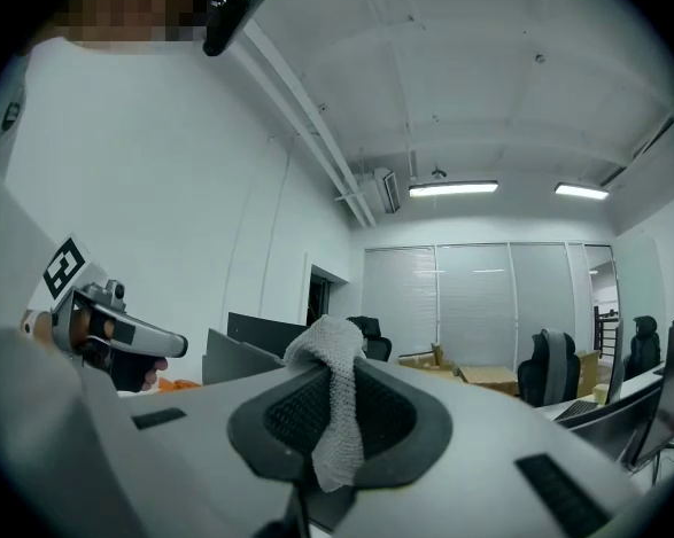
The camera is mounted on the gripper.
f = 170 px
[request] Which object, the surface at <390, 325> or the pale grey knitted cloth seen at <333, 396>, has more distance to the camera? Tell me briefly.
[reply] The surface at <390, 325> lies farther out.
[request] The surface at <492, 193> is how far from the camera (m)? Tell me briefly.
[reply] It's about 2.26 metres away.
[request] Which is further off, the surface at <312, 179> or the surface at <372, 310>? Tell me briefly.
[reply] The surface at <372, 310>, by depth.
